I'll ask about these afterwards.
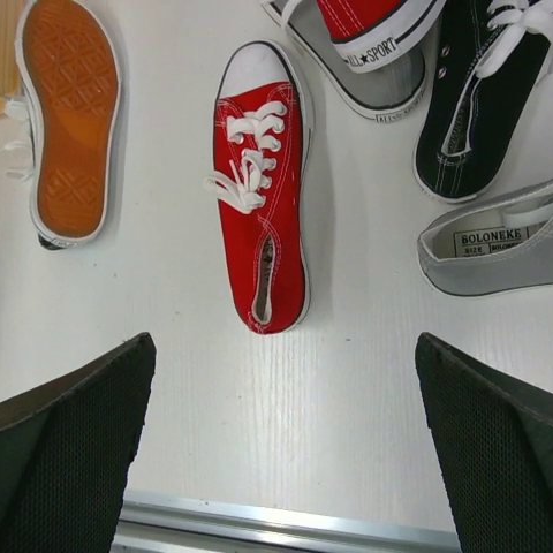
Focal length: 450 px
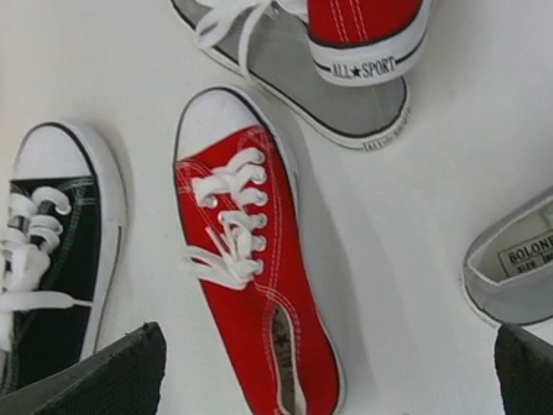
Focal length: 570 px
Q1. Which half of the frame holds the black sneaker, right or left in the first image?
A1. right

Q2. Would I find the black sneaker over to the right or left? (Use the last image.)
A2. left

